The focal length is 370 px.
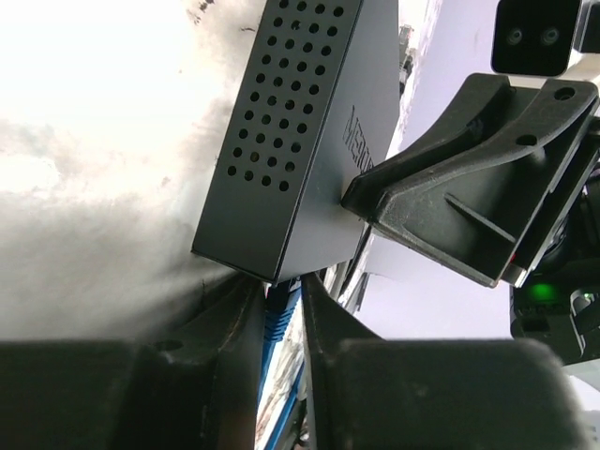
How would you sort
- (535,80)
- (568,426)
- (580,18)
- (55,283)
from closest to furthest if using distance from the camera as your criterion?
(568,426), (55,283), (580,18), (535,80)

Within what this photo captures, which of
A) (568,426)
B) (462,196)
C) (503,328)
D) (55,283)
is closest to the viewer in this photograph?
(568,426)

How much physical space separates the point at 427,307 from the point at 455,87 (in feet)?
1.387

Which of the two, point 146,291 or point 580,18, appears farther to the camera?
point 580,18

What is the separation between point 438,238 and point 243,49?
0.103 metres

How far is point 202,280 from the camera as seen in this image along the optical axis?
108 mm

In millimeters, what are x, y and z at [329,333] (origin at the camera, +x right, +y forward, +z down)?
(6, 75, 21)

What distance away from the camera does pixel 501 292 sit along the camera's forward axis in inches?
27.25

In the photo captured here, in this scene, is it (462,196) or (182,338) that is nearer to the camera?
(182,338)

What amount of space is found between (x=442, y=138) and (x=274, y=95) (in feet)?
0.351

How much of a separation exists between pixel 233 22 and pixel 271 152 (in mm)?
31

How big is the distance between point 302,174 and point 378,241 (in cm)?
67.3

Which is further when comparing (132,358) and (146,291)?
(146,291)

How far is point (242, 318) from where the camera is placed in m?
0.087

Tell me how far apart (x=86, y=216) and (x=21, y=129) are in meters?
0.018

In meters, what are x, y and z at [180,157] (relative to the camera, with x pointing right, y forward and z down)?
(-0.027, 0.081, -0.016)

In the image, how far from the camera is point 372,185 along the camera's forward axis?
5.68 inches

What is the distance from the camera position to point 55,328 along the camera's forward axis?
0.207ft

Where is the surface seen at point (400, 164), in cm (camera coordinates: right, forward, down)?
(4.1, 15.2, -2.7)

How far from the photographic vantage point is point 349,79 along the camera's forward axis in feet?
0.323

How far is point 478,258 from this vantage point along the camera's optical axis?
16.9 cm

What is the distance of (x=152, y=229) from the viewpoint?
0.080 m

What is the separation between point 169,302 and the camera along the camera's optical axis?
9.5 centimetres
